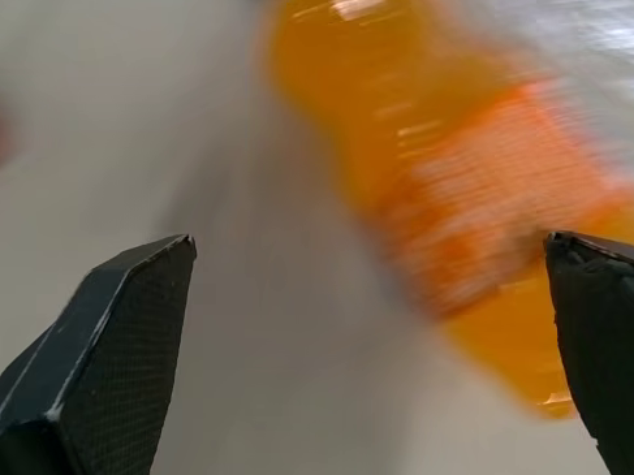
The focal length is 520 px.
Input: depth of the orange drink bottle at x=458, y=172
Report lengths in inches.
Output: 5 in
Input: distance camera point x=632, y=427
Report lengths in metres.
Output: 0.07 m
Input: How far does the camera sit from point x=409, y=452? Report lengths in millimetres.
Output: 123 mm
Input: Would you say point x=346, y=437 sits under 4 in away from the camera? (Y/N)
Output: N
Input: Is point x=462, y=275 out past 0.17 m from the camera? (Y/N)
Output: N
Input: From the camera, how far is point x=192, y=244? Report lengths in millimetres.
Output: 101 mm
